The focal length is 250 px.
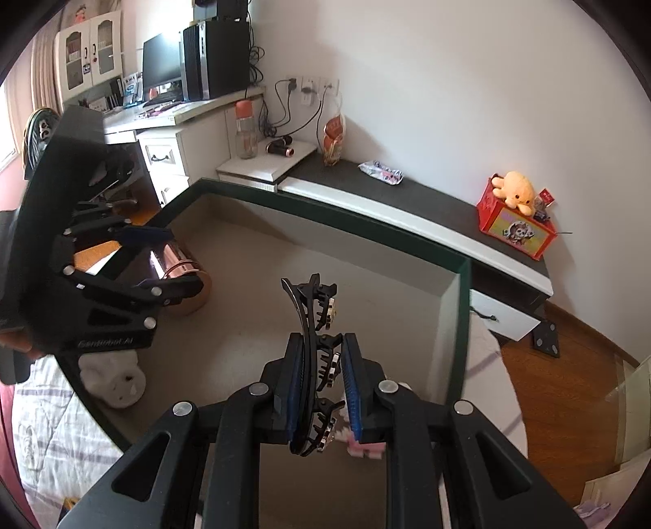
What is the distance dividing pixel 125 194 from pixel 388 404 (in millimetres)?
2193

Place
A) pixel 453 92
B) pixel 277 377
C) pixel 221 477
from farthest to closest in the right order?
pixel 453 92 > pixel 277 377 > pixel 221 477

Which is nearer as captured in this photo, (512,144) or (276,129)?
(512,144)

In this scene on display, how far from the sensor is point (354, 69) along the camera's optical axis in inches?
29.71

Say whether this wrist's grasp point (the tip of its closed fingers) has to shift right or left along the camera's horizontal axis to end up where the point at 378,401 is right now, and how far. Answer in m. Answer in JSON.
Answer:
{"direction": "right", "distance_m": 0.017}

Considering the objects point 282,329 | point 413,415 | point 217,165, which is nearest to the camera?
point 413,415

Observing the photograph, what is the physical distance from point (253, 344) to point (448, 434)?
15.6 centimetres

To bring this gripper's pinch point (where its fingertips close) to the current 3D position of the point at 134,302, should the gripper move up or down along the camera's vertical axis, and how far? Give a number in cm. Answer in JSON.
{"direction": "up", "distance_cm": 2.3}

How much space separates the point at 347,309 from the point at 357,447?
0.375 ft

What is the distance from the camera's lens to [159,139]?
0.69 meters

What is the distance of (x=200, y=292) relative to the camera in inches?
7.52

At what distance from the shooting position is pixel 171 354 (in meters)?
0.17

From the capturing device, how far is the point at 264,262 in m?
0.24

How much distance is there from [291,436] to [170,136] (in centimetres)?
97.1

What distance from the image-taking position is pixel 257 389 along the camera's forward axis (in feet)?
0.24

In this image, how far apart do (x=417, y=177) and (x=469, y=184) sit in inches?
9.69

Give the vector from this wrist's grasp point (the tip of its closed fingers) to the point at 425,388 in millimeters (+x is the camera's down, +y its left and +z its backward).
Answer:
(47, -79, -38)

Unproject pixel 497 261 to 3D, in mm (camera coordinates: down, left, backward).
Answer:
(-61, -633, -735)

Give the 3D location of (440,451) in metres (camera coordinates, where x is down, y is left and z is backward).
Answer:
(0.053, -0.037, -0.057)

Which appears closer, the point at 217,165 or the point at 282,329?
the point at 282,329

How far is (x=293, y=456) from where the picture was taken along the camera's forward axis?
0.440 feet

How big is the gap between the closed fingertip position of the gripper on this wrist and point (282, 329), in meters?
0.07

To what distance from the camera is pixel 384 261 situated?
0.22m

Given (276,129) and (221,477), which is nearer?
(221,477)

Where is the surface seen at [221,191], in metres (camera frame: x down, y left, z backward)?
(-0.092, 0.105, -0.239)

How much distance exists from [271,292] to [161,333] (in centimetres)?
10.7

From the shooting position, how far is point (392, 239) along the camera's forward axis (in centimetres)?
20.5
